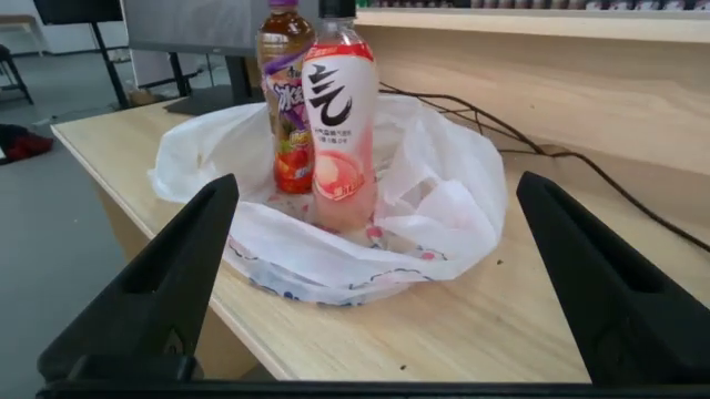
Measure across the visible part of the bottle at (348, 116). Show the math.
Real size ≈ 5.7 cm
Endpoints: (308, 116), (373, 116)
Apparent size = 373 − 308 = 65 px
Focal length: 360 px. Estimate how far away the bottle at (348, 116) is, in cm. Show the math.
Distance from the camera = focal length × real size ÷ apparent size = 360 × 5.7 ÷ 65 = 31.6 cm
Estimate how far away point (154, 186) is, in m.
0.356
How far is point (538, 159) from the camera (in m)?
0.506
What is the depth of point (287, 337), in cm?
26.3
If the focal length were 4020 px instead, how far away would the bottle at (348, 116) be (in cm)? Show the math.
Distance from the camera = focal length × real size ÷ apparent size = 4020 × 5.7 ÷ 65 = 352.5 cm
